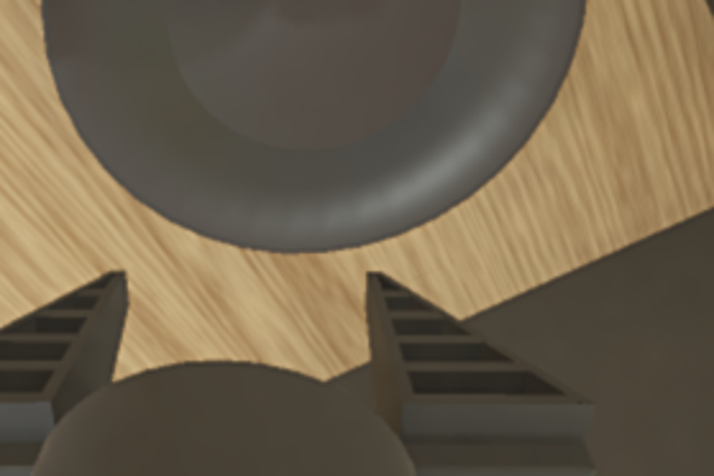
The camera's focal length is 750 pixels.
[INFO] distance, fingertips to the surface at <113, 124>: 12.8 cm
